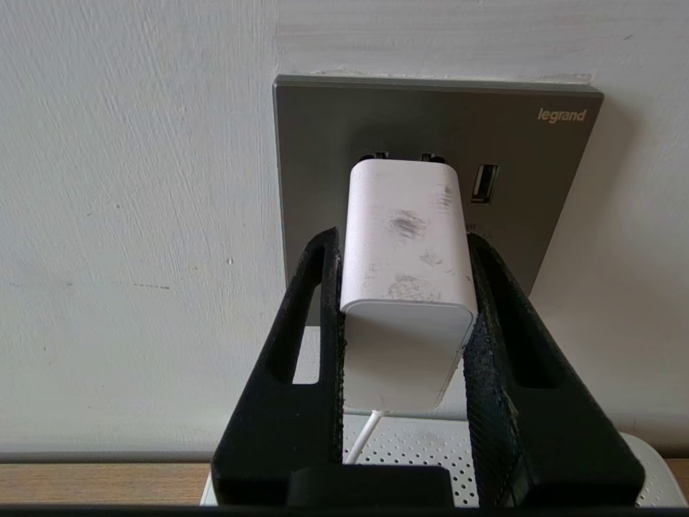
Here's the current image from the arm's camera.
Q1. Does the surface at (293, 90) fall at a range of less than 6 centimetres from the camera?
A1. No.

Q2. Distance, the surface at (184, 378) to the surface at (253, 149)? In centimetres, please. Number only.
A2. 12.0

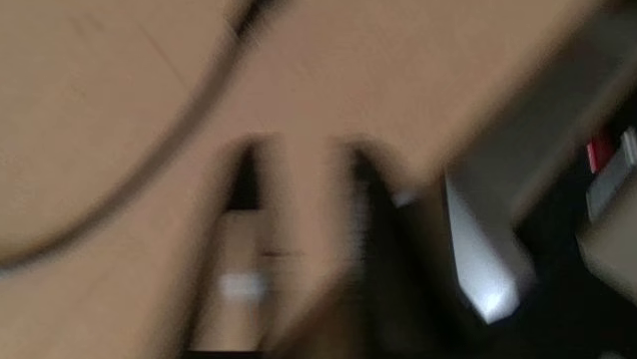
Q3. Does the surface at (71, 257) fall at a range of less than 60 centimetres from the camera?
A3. Yes.

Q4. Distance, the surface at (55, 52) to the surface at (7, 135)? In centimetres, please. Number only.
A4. 5.3

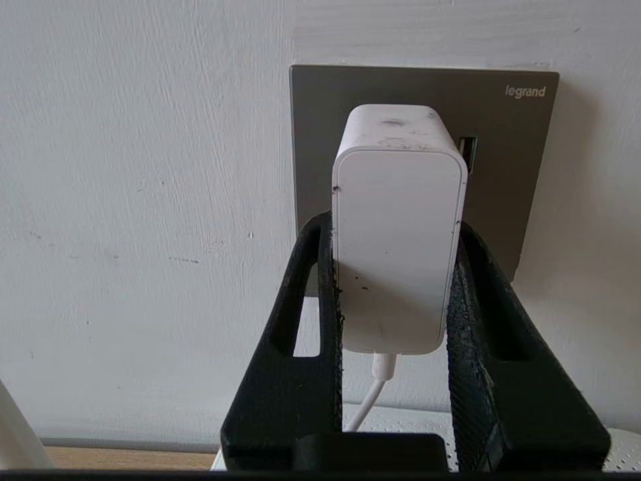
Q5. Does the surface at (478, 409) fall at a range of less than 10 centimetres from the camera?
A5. Yes.

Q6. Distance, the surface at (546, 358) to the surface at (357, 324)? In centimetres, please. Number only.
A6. 5.0

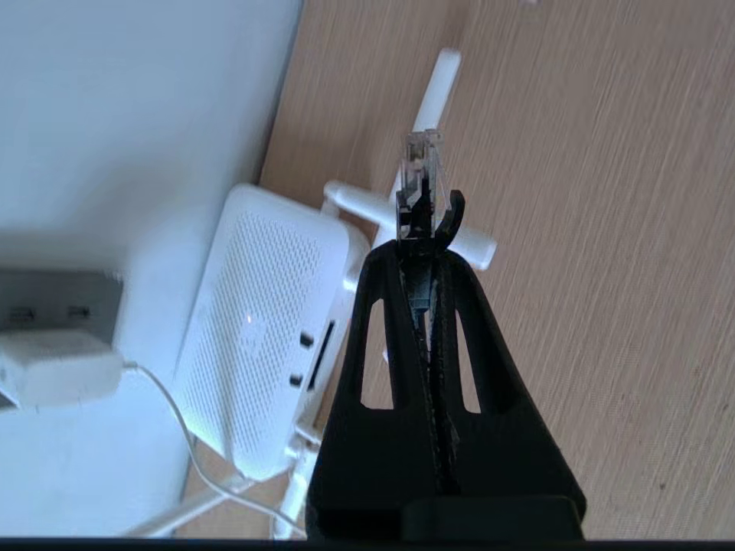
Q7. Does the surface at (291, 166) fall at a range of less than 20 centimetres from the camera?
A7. No.

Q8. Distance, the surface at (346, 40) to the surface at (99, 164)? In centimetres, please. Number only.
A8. 21.5

